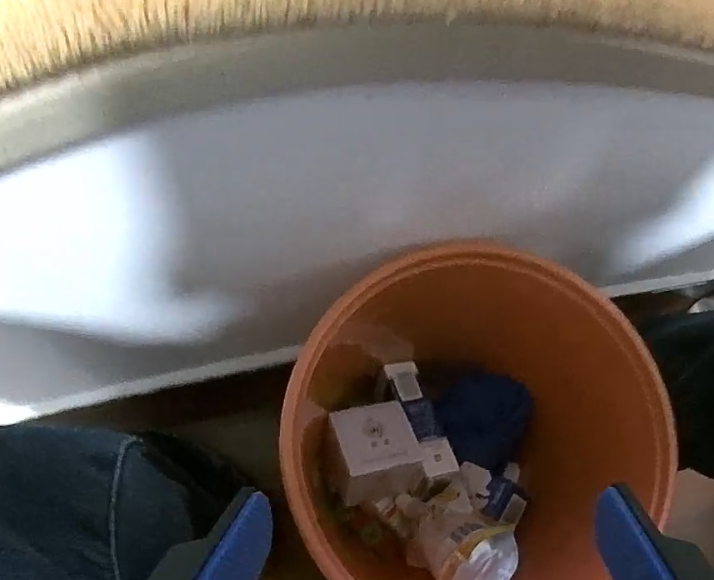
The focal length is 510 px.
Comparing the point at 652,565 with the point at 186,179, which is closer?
the point at 652,565

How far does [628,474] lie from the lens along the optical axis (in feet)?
0.962

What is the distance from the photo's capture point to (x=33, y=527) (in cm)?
15.5

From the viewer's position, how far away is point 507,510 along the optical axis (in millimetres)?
379

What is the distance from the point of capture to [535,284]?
1.030 feet

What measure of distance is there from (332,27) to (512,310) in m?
0.282

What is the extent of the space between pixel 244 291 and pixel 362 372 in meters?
0.162

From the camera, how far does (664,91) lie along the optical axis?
0.157 meters

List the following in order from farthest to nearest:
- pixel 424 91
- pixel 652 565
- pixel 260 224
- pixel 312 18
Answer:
1. pixel 260 224
2. pixel 424 91
3. pixel 312 18
4. pixel 652 565

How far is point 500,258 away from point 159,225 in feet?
0.643

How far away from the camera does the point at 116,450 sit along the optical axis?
0.209m

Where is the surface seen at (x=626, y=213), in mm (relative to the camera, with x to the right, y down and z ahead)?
(176, -56, 306)

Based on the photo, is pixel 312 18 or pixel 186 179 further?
pixel 186 179

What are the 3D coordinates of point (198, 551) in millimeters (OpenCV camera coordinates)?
(-30, 46, 82)

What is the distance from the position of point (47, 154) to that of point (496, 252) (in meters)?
0.246

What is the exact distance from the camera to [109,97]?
11.3 cm

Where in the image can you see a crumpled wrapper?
[474, 561]

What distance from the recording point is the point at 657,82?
15.1 centimetres
